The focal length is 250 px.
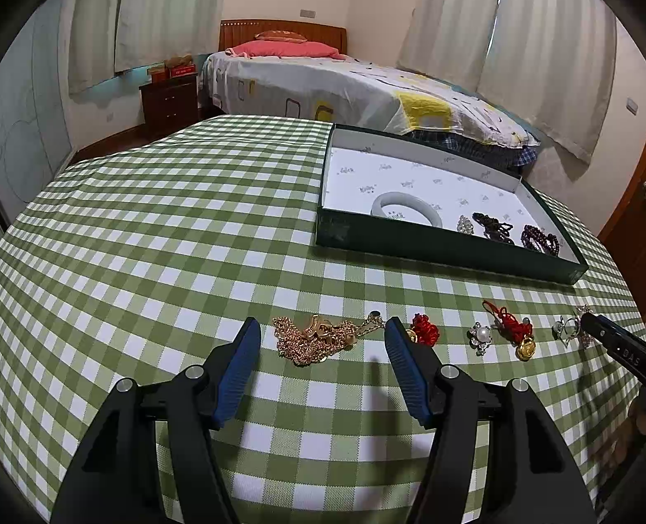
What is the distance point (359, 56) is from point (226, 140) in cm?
261.3

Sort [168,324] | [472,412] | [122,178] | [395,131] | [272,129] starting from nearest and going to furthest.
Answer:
[472,412]
[168,324]
[122,178]
[272,129]
[395,131]

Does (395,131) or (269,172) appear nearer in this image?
(269,172)

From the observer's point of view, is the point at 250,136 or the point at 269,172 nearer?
the point at 269,172

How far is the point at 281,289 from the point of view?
163 millimetres

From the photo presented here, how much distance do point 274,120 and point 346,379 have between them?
487 millimetres

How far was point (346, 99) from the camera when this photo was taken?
541mm

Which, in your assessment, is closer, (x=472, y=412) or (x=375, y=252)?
(x=472, y=412)

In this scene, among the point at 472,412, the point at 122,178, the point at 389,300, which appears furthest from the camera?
the point at 122,178

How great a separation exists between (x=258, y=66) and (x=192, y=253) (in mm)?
1120

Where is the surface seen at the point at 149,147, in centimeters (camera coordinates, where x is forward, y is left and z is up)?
(29.6, 26.9, 17.6)

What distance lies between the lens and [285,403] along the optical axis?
0.376 ft

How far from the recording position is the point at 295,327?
145 millimetres

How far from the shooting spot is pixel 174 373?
0.114 m

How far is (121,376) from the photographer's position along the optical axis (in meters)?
0.103

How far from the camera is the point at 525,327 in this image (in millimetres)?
147

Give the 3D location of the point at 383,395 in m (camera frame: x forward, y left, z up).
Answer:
(0.122, -0.033, -0.073)

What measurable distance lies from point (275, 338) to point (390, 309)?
76mm

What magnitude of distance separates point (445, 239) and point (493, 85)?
6.066ft

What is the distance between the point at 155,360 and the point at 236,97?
142.7 cm

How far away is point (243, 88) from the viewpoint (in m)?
1.012

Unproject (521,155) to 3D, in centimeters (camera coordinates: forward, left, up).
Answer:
(102.8, -114.2, 61.0)

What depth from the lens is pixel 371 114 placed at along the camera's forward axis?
496 millimetres
